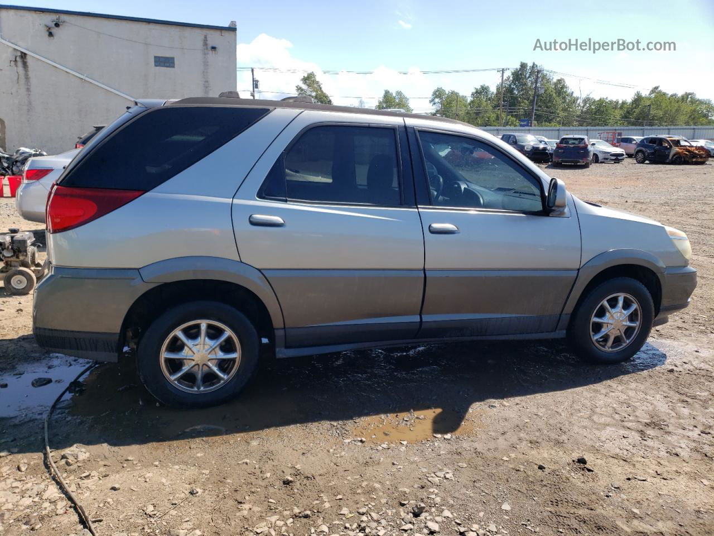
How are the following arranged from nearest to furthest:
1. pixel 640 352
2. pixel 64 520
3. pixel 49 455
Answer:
pixel 64 520
pixel 49 455
pixel 640 352

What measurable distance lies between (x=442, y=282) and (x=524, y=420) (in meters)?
1.07

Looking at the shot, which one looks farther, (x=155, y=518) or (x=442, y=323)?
(x=442, y=323)

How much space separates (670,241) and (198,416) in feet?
13.0

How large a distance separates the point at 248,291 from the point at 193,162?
89cm

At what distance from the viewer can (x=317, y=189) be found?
3.85 m

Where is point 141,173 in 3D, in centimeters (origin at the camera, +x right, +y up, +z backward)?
(-133, 58, -353)

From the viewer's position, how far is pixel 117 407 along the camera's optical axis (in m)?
3.80

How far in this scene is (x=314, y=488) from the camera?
3014 millimetres

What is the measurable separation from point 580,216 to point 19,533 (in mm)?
4056

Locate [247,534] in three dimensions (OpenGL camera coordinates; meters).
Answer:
(-0.51, -1.23, -2.65)

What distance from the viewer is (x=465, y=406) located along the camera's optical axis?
398 cm

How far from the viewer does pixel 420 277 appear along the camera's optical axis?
13.1ft

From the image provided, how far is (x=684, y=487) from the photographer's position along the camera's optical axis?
312cm

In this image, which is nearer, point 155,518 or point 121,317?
point 155,518

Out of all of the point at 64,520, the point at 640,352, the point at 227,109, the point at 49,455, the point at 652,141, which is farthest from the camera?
the point at 652,141

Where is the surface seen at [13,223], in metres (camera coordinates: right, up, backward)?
(-6.51, 0.85, -10.84)

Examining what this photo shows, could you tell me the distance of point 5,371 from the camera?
4316mm

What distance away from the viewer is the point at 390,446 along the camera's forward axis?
344 cm

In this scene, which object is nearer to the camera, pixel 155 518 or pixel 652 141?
pixel 155 518

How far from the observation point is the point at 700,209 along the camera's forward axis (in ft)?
50.2

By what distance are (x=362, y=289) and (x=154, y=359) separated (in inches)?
55.4

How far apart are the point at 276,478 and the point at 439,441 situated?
3.38 ft
